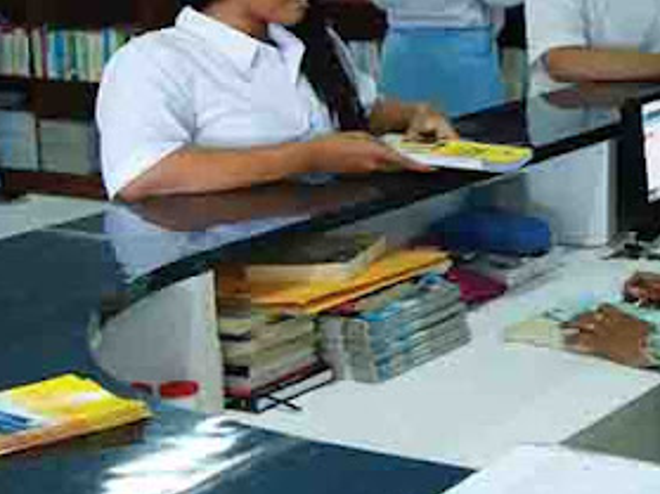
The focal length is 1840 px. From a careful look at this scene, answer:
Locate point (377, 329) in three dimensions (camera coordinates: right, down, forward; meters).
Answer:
(0.07, 0.13, 2.87)

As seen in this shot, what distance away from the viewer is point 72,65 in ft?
27.6

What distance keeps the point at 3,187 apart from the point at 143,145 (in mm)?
5614

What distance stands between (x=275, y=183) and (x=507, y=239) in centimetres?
52

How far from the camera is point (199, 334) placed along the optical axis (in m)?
2.76

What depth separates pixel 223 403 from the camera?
9.13 feet

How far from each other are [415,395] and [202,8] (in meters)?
0.91

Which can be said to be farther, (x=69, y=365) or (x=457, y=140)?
(x=457, y=140)

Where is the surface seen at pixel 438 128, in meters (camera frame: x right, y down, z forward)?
(0.21, -0.22, 3.47)

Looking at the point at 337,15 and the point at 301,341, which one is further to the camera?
the point at 337,15

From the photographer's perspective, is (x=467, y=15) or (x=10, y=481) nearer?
(x=10, y=481)

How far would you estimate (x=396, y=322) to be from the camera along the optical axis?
291 centimetres

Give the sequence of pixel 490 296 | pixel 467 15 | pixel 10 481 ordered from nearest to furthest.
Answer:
pixel 10 481 < pixel 490 296 < pixel 467 15

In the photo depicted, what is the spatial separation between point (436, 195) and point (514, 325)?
0.27 m

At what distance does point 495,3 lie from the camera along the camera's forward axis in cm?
657

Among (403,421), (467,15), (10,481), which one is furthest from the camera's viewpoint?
(467,15)

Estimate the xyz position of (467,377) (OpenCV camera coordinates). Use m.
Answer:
(0.22, 0.21, 2.90)

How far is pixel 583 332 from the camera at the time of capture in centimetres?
296

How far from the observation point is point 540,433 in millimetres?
2667

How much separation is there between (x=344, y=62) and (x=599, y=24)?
1.08m

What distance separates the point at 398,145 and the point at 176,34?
46cm

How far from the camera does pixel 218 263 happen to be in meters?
2.81

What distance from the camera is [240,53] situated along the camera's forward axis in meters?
3.26
